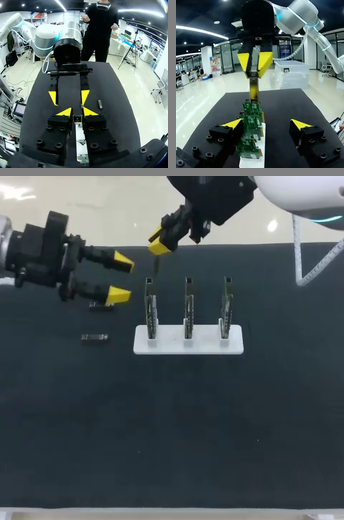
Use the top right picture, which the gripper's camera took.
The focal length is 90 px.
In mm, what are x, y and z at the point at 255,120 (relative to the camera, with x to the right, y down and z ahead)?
(-13, 101, 225)

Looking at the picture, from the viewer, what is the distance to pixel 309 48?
14.585ft

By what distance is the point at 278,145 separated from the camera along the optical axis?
252 mm

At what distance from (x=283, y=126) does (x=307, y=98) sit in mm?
312

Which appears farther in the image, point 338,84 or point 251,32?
point 338,84

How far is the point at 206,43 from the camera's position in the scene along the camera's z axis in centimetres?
494.9

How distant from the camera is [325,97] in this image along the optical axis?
1880mm

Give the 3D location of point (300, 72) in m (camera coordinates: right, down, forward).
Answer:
(1.139, -0.343, 2.294)

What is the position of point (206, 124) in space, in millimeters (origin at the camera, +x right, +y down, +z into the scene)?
(-302, 216, 378)

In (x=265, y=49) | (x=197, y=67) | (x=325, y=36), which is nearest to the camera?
(x=265, y=49)

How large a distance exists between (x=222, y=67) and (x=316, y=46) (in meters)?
6.590

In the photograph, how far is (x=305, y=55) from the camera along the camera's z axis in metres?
4.851

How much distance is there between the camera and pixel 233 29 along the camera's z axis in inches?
148.13

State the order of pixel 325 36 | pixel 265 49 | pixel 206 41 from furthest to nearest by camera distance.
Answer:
pixel 206 41 → pixel 325 36 → pixel 265 49

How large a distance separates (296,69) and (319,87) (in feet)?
3.941

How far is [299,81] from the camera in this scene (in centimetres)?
236.4

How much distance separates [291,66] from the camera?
2.277 metres

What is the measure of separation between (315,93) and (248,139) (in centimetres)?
264.9

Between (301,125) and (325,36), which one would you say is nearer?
(301,125)

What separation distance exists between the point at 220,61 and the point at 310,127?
244.26 inches

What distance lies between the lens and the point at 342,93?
72.84 inches

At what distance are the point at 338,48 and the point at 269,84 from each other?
4047mm
